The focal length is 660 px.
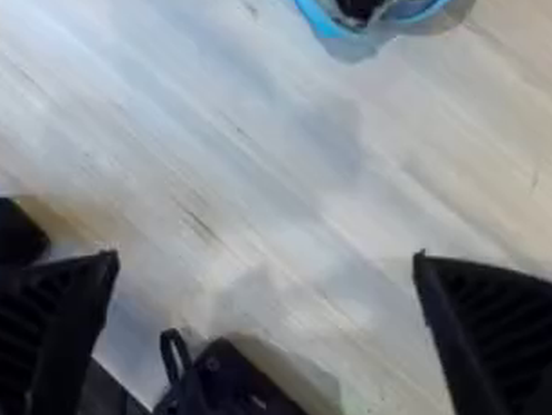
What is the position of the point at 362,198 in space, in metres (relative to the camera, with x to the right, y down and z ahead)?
(0.054, -0.006, 0.413)

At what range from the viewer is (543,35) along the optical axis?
1.319 feet

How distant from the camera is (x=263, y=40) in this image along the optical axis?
419 mm

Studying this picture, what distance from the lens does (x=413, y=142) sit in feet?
1.345

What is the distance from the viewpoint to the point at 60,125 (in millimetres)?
432

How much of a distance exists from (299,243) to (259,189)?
1.68 inches

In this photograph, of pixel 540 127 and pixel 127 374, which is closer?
pixel 540 127

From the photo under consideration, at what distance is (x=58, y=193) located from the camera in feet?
1.419

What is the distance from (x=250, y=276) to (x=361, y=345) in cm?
8.1

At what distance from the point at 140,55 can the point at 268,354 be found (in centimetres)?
20.9

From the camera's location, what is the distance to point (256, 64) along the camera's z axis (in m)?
0.419

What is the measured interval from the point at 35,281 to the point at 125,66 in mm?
291

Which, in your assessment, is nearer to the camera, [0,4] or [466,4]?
[466,4]

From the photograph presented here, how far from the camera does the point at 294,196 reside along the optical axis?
417 mm

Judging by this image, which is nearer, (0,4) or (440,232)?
(440,232)

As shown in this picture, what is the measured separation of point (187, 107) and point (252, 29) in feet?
0.211

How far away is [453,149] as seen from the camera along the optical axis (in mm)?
408

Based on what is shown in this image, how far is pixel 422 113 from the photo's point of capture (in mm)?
409

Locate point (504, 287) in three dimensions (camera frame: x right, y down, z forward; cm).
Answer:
(5.3, 1.9, 15.7)

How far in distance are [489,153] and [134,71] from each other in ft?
0.750

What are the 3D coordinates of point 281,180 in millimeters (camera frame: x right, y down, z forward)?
(3, -17, 418)
